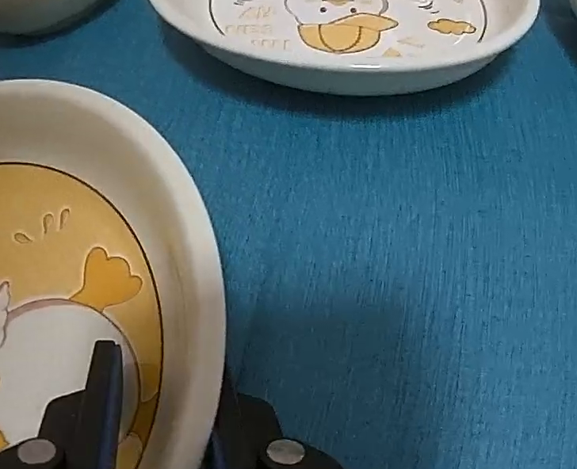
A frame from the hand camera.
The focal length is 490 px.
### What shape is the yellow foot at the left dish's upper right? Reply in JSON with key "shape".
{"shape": "webbed foot"}

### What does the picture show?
White dishes with yellow cartoon designs sit on a blue surface, with dark gripper fingers at the bottom edge.

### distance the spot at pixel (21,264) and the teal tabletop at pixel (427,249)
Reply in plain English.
Somewhere around 11.7 centimetres.

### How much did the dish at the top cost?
The photo can't show what the dish cost, so I can't tell.

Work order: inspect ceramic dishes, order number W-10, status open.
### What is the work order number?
The work order number is W-10.

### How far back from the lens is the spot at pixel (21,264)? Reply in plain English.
I'd estimate 12.4 centimetres.

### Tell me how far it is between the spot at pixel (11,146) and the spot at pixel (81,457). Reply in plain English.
10.4 centimetres

